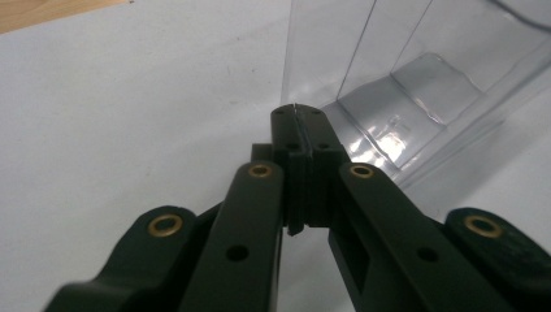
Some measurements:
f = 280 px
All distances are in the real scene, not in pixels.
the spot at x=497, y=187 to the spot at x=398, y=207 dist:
0.11 m
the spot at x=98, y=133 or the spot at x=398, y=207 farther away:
the spot at x=98, y=133
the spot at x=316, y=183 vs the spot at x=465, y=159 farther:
the spot at x=465, y=159
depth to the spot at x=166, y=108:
0.15 m
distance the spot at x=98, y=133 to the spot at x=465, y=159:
0.19 m
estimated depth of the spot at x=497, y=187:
0.14 m
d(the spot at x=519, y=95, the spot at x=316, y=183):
0.17 m
